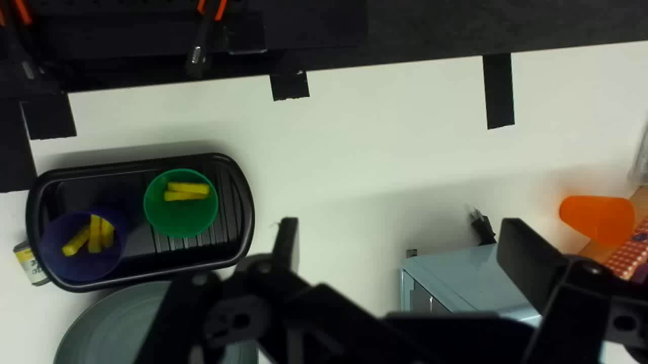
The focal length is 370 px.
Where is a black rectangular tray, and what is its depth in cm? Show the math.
Pixel: (71, 190)
Endpoints: (134, 161), (146, 280)
Apparent span = √((146 - 134)² + (280 - 161)²) = 120 px
Physical span ≈ 15.3 cm
Depth = focal length · physical span / apparent span = 370 · 15.3 / 120 = 47.2 cm
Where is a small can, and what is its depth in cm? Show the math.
Pixel: (23, 253)
Endpoints: (18, 244), (42, 285)
Apparent span = √((42 - 18)² + (285 - 244)²) = 48 px
Physical span ≈ 5.5 cm
Depth = focal length · physical span / apparent span = 370 · 5.5 / 48 = 42.4 cm
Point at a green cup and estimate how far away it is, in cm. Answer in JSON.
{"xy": [180, 219], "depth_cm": 44.6}
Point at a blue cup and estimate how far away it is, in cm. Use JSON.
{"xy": [84, 267], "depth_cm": 42.4}
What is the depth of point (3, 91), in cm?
42.5
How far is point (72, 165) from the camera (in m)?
0.452
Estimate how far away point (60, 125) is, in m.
0.441
